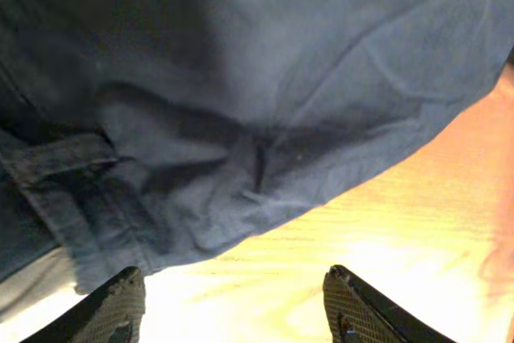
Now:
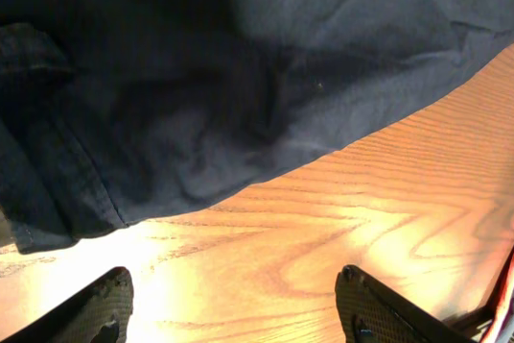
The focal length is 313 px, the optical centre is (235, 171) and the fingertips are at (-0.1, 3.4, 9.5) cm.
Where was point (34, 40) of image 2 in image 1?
[94, 144]
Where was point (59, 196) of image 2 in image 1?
[107, 251]
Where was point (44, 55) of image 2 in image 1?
[100, 152]
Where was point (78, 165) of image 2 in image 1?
[121, 228]
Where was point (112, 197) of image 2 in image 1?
[143, 250]
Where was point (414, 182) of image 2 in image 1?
[408, 226]
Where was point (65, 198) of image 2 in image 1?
[111, 252]
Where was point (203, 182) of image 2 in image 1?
[211, 237]
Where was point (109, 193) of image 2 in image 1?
[141, 247]
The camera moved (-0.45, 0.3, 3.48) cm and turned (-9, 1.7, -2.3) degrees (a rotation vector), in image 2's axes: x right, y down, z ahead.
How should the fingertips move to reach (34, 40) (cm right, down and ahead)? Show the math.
In image 1: (94, 144)
Lens distortion: small
Without the rotation = (94, 144) rotated by (9, -1.7, 2.3) degrees = (81, 86)
Parallax in x = 81 - 34 = 47 px
Pixels from centre = 81 - 235 = -154 px
Depth = (focal length × move right - pixels from centre × move ahead) / parallax = (313 × (-0.45) - (-154) × 3.48) / 47 = (-140.85 - (-535.92)) / 47 = 395.07 / 47 = 8.4 cm
Right of the camera = (x - centre x) × depth / focal length = (34 - 235) × 8.4 / 313 = -5.4 cm
Down from the camera = (y - centre y) × depth / focal length = (40 - 171) × 8.4 / 313 = -3.5 cm
Offset = (right, down, depth) - fingertips = (-5.4, -3.5, 8.4) - (-0.1, 3.4, 9.5) = (-5.3, -6.9, -1.1) cm
Is that point where the fingertips would close? no
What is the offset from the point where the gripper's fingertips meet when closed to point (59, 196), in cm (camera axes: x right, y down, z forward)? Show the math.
In image 1: (107, 251)
Lens distortion: small
Without the rotation = (107, 251) rotated by (9, -1.7, 2.3) degrees = (97, 196)
Parallax in x = 97 - 59 = 38 px
Pixels from centre = 97 - 235 = -138 px
Depth = (focal length × move right - pixels from centre × move ahead) / parallax = (313 × (-0.45) - (-138) × 3.48) / 38 = (-140.85 - (-480.24)) / 38 = 339.39 / 38 = 8.9 cm
Right of the camera = (x - centre x) × depth / focal length = (59 - 235) × 8.9 / 313 = -5.0 cm
Down from the camera = (y - centre y) × depth / focal length = (196 - 171) × 8.9 / 313 = 0.7 cm
Offset = (right, down, depth) - fingertips = (-5.0, 0.7, 8.9) - (-0.1, 3.4, 9.5) = (-4.9, -2.7, -0.6) cm
Is that point where the fingertips would close? no
